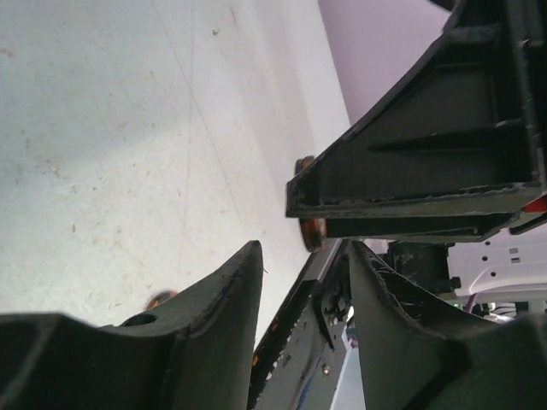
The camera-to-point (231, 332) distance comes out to 8.9 cm.
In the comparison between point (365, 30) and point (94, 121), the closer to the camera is point (94, 121).
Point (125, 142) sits 22.7 cm from the camera.
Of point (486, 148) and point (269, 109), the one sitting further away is point (269, 109).
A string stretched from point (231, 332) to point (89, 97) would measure 17.5 cm.
